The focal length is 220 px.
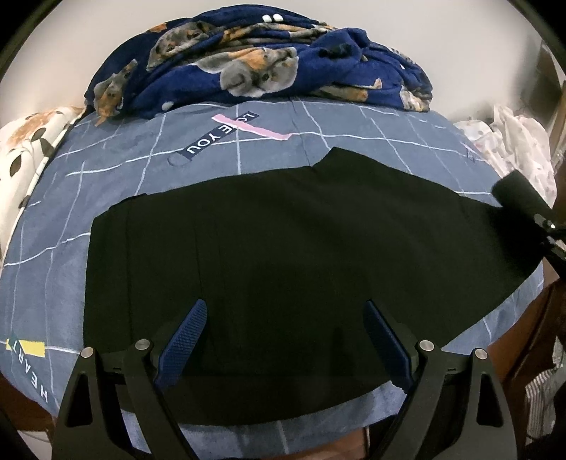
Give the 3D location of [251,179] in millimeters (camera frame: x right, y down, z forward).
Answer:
(-30, -55, 193)

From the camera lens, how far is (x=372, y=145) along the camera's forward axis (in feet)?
0.97

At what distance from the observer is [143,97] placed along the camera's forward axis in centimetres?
25.3

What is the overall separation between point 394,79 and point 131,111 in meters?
0.57

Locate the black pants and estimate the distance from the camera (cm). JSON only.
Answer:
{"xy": [283, 269], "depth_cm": 15.5}

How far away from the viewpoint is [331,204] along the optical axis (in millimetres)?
193

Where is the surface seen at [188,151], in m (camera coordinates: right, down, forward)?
(-0.125, -0.114, 0.246)

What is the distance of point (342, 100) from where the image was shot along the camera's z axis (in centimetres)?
37.2

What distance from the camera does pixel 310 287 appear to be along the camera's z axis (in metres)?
0.15

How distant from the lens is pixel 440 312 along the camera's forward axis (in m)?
0.15

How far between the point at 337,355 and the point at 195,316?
0.09 meters

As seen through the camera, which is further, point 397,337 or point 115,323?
point 115,323

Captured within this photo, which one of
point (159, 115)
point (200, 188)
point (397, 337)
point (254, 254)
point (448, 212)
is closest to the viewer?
point (397, 337)

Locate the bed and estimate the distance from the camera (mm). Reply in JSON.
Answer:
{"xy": [113, 170], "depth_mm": 219}

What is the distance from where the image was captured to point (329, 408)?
0.12 meters

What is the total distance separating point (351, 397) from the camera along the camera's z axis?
4.34 inches

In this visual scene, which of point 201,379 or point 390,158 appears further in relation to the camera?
point 390,158

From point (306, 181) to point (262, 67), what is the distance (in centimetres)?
25.3

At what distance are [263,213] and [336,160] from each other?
0.12 metres
